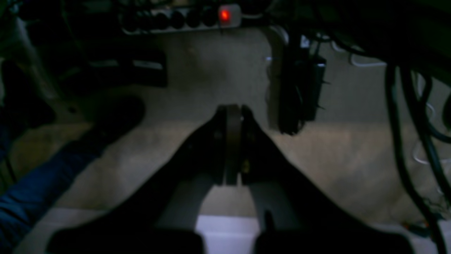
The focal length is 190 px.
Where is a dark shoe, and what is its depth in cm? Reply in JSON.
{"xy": [121, 120], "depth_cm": 70.6}
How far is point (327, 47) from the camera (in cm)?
59.9
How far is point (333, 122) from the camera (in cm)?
73.4
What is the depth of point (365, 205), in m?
0.943
